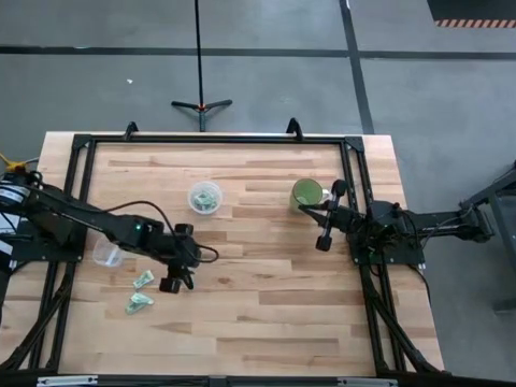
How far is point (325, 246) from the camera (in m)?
0.860
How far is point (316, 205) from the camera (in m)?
0.889
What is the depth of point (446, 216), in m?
0.859
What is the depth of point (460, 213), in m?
0.860
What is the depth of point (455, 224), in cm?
85.0
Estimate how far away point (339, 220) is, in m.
0.815
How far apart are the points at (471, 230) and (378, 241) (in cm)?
22.8
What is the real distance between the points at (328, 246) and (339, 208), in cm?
10.8
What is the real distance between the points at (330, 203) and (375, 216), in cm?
12.0
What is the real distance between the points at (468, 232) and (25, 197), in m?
1.067
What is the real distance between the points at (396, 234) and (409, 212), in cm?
8.0
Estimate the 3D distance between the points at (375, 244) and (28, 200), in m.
0.863
